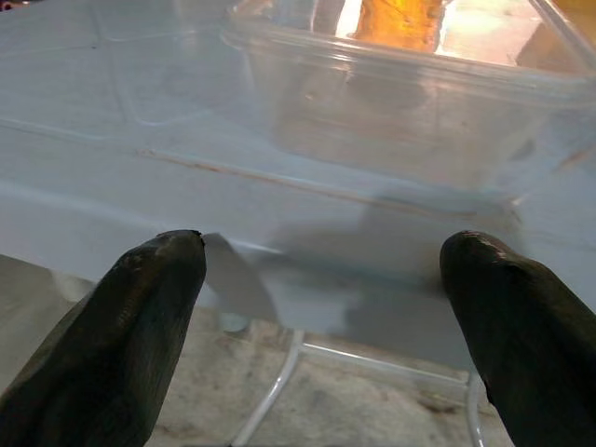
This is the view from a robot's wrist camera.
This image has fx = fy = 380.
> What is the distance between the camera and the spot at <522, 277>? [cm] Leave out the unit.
7.1
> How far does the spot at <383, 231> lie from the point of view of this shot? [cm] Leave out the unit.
11.8
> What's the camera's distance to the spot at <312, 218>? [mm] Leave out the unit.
122
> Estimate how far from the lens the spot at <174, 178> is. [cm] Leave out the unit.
13.4
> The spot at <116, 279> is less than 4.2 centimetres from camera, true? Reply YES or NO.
NO.
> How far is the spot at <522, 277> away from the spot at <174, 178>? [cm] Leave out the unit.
10.9
